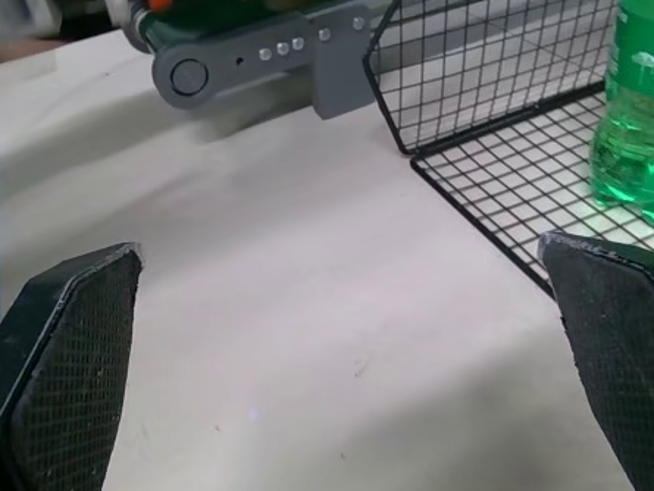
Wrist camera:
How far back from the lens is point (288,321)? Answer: about 257mm
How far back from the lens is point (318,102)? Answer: about 372mm
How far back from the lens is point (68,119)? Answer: about 434mm
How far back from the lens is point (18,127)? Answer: about 438mm
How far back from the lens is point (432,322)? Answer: about 249mm
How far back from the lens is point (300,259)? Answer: about 286mm
